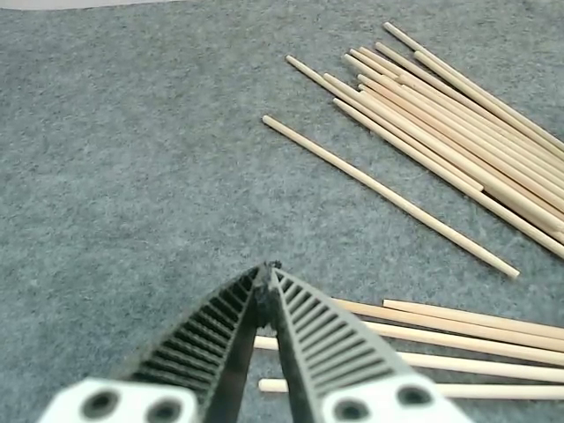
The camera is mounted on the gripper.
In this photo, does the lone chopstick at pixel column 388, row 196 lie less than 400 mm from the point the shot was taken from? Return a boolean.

true

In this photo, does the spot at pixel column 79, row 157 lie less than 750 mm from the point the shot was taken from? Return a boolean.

true

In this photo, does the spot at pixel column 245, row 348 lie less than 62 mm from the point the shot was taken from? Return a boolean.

false

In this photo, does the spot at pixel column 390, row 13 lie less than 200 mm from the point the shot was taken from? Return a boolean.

false

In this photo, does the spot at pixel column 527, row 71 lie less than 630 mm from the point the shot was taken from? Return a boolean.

true

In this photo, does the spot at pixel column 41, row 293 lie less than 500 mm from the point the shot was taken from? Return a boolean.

true

